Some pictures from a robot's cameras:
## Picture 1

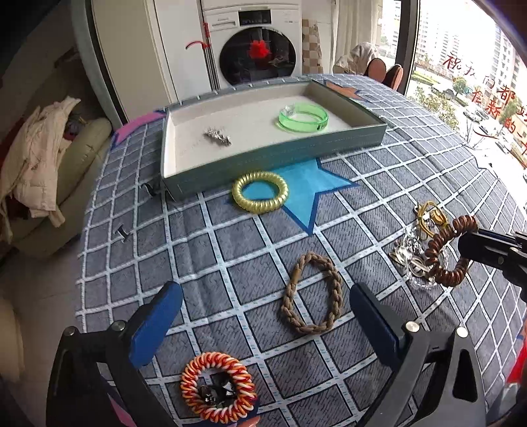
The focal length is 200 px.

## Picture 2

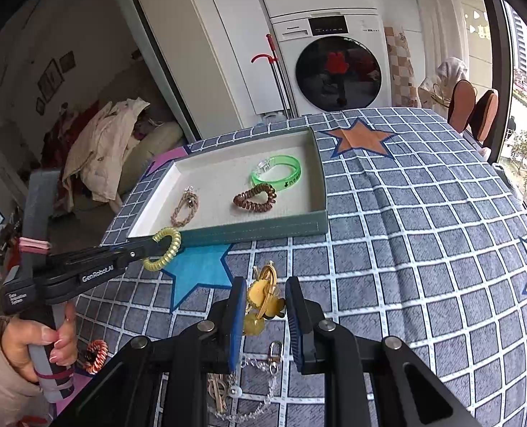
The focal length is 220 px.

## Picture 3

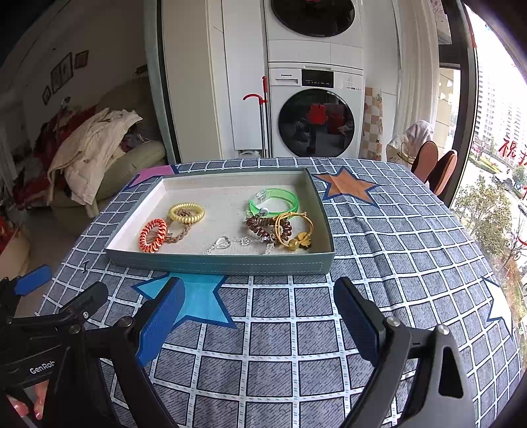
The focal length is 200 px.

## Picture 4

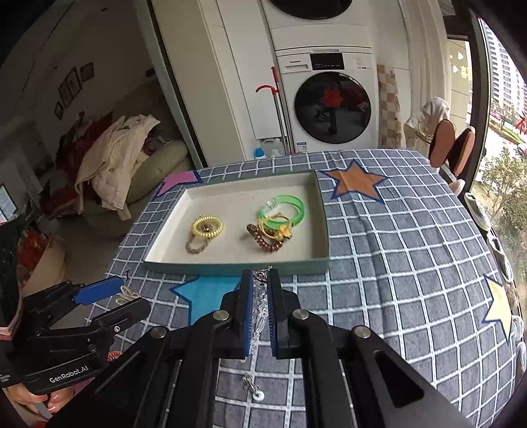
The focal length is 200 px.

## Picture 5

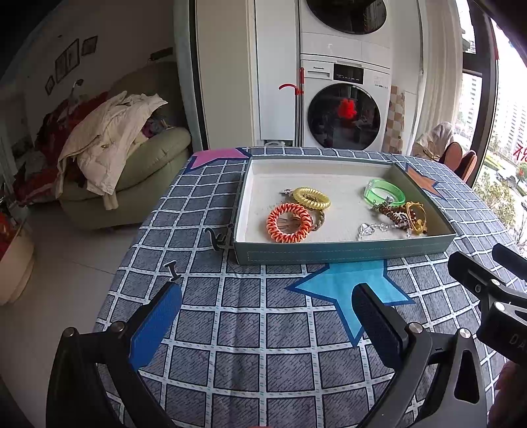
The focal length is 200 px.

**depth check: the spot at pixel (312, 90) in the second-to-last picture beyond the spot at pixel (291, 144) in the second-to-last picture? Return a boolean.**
False

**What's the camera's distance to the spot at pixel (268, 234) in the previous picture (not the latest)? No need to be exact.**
~30 cm.

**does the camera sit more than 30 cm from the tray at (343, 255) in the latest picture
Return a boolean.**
False

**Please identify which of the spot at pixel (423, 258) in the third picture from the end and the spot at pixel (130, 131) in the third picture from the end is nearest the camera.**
The spot at pixel (423, 258) in the third picture from the end.

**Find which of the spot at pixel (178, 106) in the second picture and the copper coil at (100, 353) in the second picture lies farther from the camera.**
The spot at pixel (178, 106) in the second picture.

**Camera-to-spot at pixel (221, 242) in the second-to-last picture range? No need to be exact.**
~33 cm.

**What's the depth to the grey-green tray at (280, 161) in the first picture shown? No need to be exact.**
~22 cm.

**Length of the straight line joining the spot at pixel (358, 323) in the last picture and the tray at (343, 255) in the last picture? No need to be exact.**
~7 cm.

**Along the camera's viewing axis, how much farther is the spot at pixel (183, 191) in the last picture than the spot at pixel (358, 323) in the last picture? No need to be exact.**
~18 cm.

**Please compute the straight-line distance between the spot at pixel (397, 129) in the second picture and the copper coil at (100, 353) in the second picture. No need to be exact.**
~61 cm.

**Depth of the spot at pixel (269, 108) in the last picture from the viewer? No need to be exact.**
~115 cm.

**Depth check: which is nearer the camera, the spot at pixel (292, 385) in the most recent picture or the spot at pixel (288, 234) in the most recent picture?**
The spot at pixel (292, 385) in the most recent picture.

